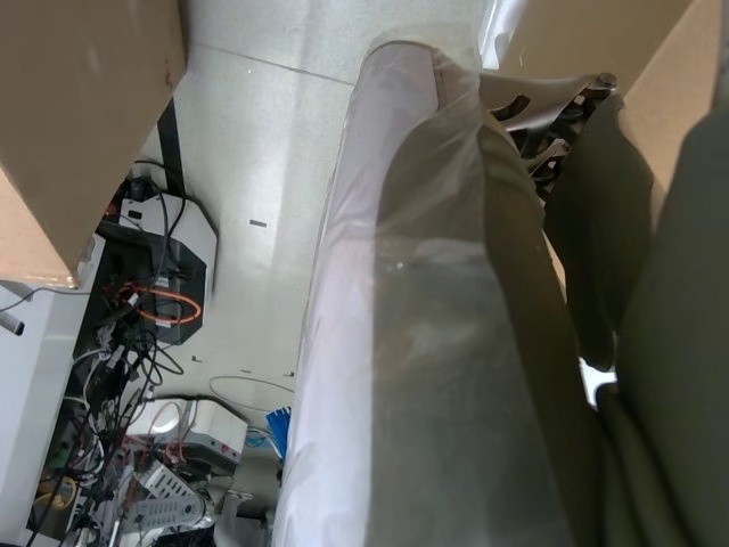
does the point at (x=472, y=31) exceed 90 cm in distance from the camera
No

